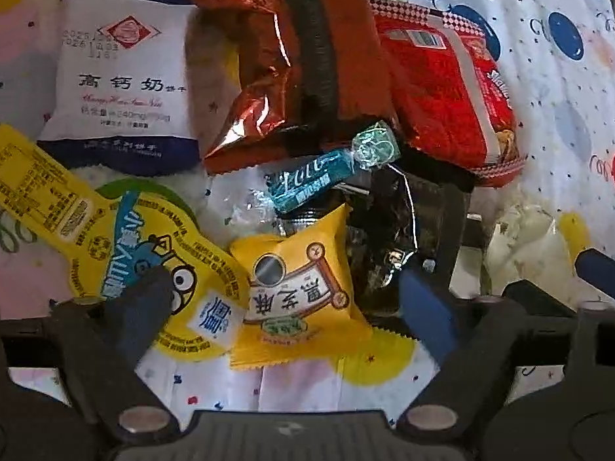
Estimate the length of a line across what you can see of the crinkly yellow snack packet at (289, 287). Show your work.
Real span ≈ 3.9 cm
Edges: (280, 238), (303, 358)
Span in pixels = √((303 - 280)² + (358 - 238)²) = 122 px
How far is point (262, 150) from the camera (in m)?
0.172
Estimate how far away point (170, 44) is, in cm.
17.3
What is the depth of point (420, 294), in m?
0.117
